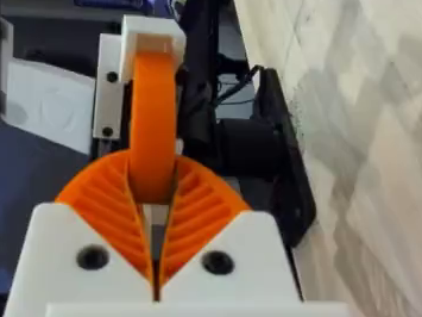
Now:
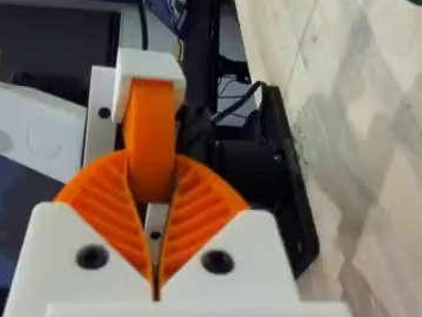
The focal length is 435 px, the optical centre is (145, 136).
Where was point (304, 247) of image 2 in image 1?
[302, 213]
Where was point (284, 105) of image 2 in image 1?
[281, 85]
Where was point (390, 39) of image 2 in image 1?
[375, 7]
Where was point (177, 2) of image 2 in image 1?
[177, 4]
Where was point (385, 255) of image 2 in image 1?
[376, 206]
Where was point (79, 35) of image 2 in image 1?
[79, 44]
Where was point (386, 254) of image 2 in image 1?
[377, 204]
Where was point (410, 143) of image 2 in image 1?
[395, 98]
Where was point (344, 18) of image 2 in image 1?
out of view
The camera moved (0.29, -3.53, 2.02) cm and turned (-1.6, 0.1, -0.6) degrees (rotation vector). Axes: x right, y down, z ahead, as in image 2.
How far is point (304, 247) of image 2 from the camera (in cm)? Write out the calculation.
In image 1: (302, 213)
Lens distortion: small
Without the rotation = (302, 213) rotated by (1.6, -0.1, 0.6) degrees = (300, 202)
Shift in y = 202 - 247 = -45 px
Pixels from centre = 202 - 136 = 66 px
Depth = (focal length × move down - pixels from centre × move ahead) / shift = (435 × (-3.53) - 66 × 2.02) / (-45) = (-1535.55 - 133.32) / (-45) = -1668.87 / (-45) = 37.1 cm
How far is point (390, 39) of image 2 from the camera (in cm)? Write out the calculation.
In image 1: (375, 7)
Lens distortion: small
Without the rotation = (375, 7) rotated by (1.6, -0.1, 0.6) degrees = (377, -4)
Shift in y = -4 - 39 = -43 px
Pixels from centre = -4 - 136 = -140 px
Depth = (focal length × move down - pixels from centre × move ahead) / shift = (435 × (-3.53) - (-140) × 2.02) / (-43) = (-1535.55 - (-282.8)) / (-43) = -1252.75 / (-43) = 29.1 cm
